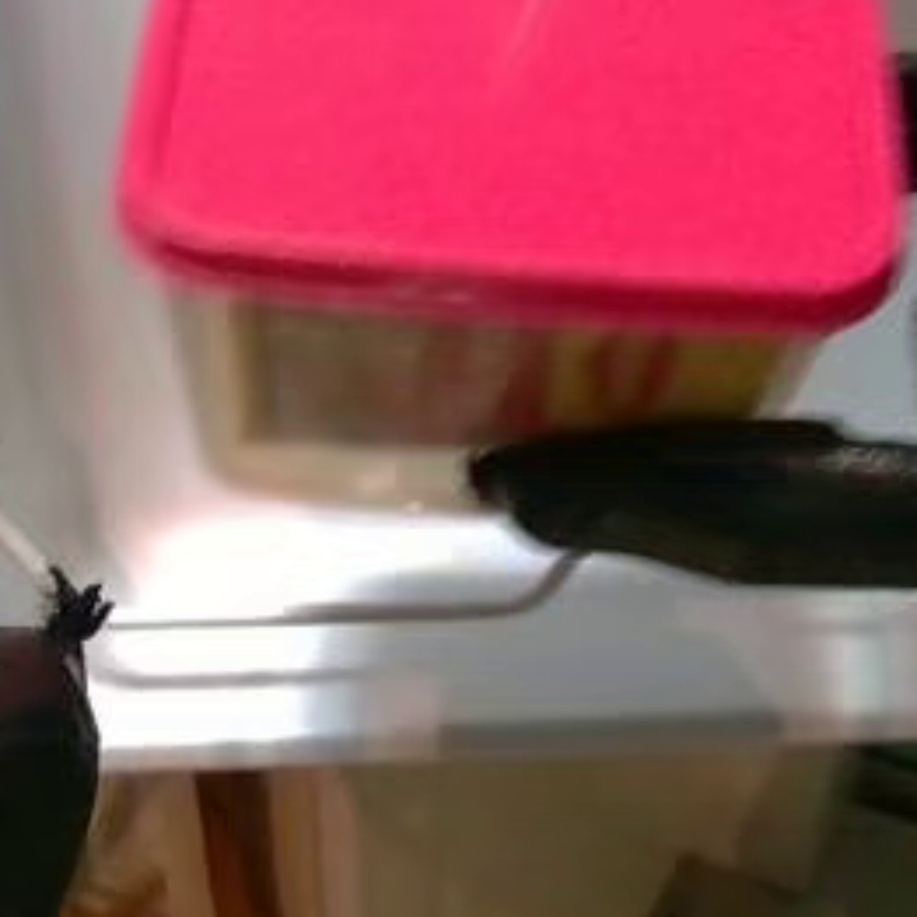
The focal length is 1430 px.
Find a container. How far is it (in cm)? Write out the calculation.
Location: (509, 106)
Edge pixels: (116, 184), (903, 226)
Size in the image = √((903 - 116)² + (226 - 184)²) = 788 px
Physical size ≈ 9.3 cm
Depth = focal length × physical size / size in the image = 1430 × 9.3 / 788 = 16.9 cm
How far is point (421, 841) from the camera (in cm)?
54.5
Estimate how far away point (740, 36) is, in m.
0.174
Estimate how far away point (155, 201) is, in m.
0.171
